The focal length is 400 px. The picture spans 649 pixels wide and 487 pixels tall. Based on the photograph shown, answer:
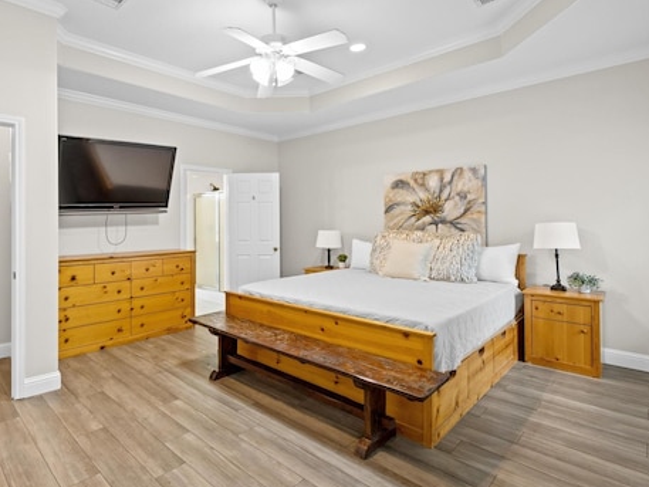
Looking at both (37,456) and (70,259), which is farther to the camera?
(70,259)

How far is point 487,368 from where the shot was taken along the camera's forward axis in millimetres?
3235

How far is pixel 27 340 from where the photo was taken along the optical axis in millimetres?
2728

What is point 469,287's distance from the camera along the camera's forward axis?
147 inches

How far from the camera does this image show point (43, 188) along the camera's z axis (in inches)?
109

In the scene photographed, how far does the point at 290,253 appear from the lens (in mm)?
6289

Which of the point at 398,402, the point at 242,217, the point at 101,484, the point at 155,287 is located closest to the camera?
the point at 101,484

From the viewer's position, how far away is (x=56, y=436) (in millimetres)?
2246

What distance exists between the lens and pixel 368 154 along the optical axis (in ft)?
17.6

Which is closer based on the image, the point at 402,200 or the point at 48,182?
the point at 48,182

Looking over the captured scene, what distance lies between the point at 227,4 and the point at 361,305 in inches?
98.0

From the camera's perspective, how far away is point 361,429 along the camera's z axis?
2.55 meters

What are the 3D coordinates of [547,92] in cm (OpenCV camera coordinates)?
(212, -146, 412)

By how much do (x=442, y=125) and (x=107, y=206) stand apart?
3.89m

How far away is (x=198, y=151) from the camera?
17.0 feet

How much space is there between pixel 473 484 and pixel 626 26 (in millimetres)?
3355

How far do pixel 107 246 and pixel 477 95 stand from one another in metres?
4.45

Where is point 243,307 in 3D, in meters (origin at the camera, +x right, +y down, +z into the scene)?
(-0.74, 0.57, 3.49)

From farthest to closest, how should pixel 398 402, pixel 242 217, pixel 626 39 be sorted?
1. pixel 242 217
2. pixel 626 39
3. pixel 398 402

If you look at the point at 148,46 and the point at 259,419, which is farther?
the point at 148,46

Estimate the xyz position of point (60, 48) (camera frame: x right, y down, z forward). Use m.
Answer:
(-2.37, -1.74, 3.23)

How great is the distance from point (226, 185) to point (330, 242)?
5.52ft

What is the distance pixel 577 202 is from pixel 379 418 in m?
2.92
